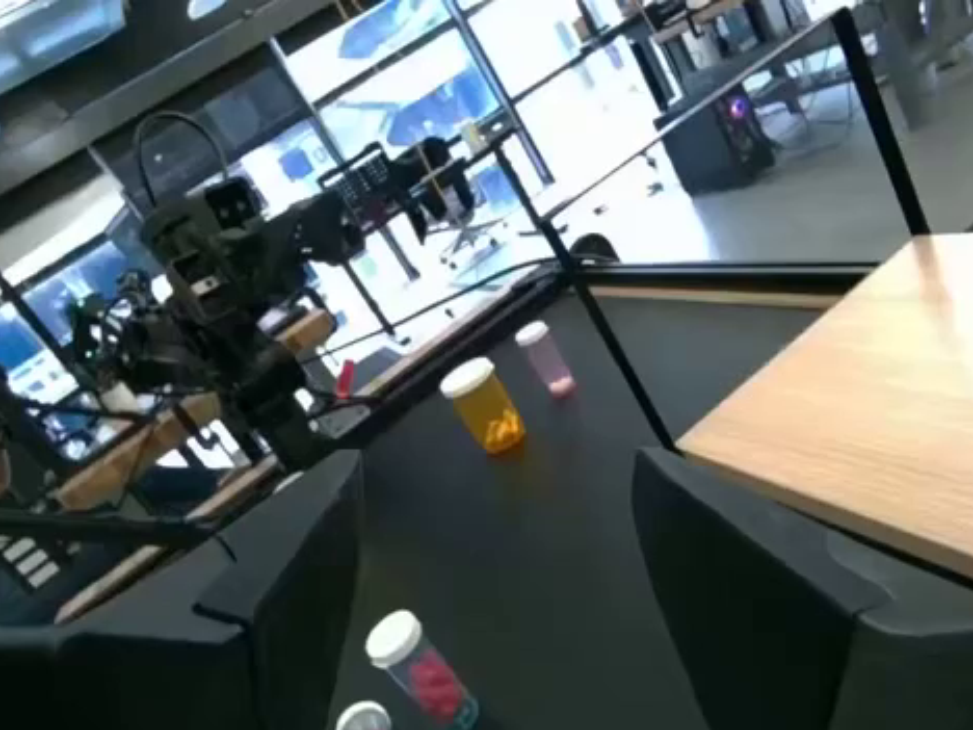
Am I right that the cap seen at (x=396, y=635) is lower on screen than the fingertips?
Yes.

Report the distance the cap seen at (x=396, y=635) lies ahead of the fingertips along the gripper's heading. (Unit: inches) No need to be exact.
That'd be 6 inches.

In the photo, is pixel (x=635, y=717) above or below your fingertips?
Pixel (x=635, y=717) appears below the fingertips in the photo.

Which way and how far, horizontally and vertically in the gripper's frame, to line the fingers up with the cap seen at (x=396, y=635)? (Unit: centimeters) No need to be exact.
You'd move 4 centimeters left and 16 centimeters down.

